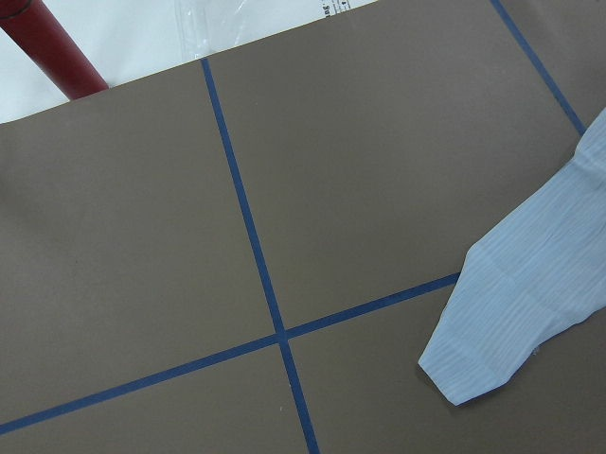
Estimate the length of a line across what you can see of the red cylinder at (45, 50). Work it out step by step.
Physical span ~ 6.1 cm
Opposite edges: (33, 60), (67, 33)
Span in the image = sqrt((67 - 33)**2 + (60 - 33)**2) = 43 px
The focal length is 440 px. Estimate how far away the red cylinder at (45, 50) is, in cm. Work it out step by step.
Depth = focal length * physical span / span in the image = 440 * 6.1 / 43 = 62.4 cm
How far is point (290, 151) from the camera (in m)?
0.545
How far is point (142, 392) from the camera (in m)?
0.460
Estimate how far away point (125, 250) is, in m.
0.521
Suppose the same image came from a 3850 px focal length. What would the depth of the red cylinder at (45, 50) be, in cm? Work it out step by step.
Depth = focal length * physical span / span in the image = 3850 * 6.1 / 43 = 546.2 cm
